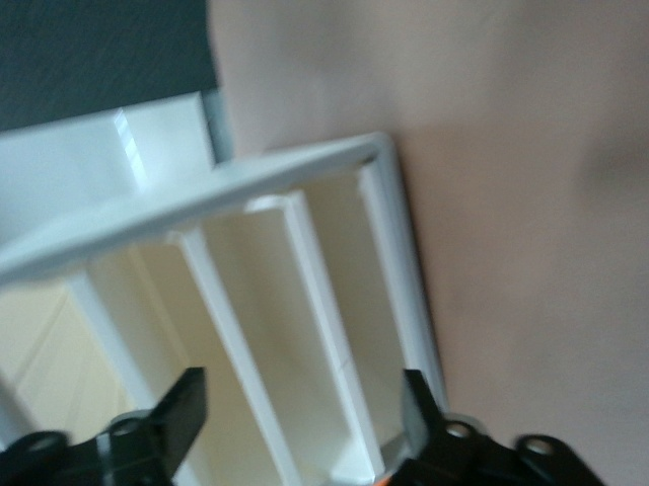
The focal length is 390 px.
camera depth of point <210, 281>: 9.5 inches
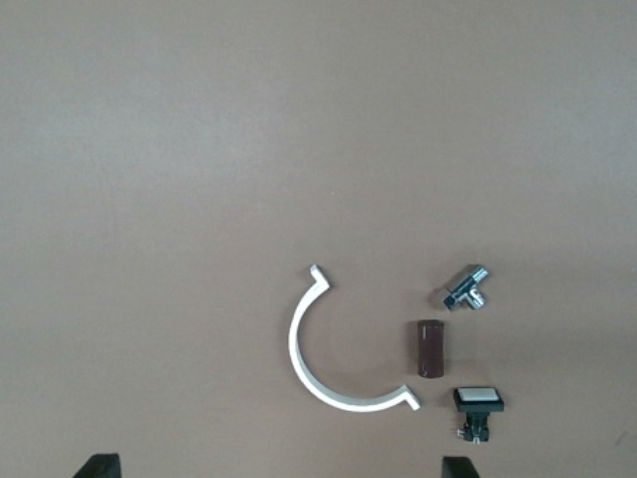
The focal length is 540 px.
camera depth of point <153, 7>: 23.6 inches
